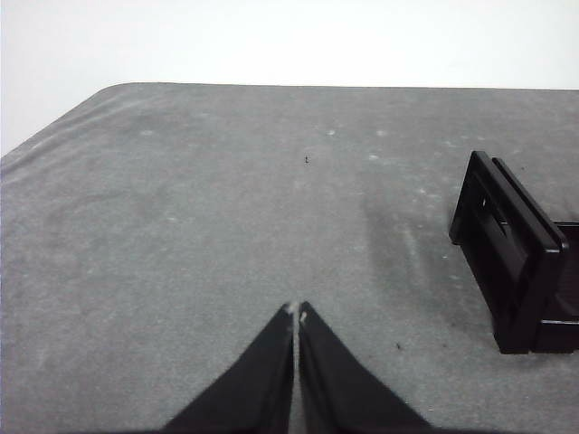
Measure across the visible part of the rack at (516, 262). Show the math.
True span ~ 11.1 cm
Edge pixels: (513, 175), (513, 353)
Span in the image = 353 - 175 = 178 px
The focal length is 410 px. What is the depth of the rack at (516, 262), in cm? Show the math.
Depth = focal length * true span / span in the image = 410 * 11.1 / 178 = 25.6 cm
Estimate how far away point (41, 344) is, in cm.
25.7
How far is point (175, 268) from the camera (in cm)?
31.5
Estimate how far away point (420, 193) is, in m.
0.41
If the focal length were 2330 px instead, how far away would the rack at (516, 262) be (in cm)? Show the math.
Depth = focal length * true span / span in the image = 2330 * 11.1 / 178 = 145.3 cm
